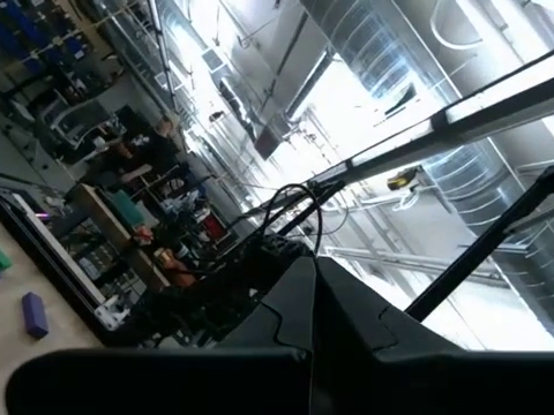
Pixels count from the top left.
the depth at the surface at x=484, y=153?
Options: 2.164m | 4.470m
2.164m
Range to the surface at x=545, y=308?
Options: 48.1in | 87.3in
87.3in
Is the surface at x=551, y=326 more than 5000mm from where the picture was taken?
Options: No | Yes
No
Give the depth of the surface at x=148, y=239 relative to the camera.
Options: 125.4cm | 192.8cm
192.8cm
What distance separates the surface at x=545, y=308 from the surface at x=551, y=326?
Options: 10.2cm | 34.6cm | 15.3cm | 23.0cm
15.3cm
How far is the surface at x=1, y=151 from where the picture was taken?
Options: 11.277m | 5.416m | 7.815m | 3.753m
3.753m
